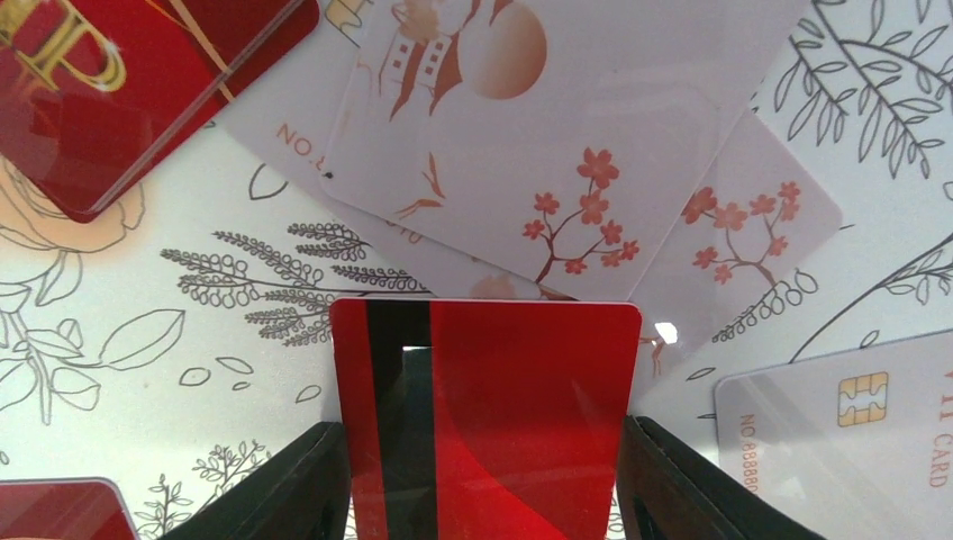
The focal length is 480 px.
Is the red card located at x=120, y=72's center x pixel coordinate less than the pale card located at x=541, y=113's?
Yes
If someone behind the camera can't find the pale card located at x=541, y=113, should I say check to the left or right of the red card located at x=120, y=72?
Right
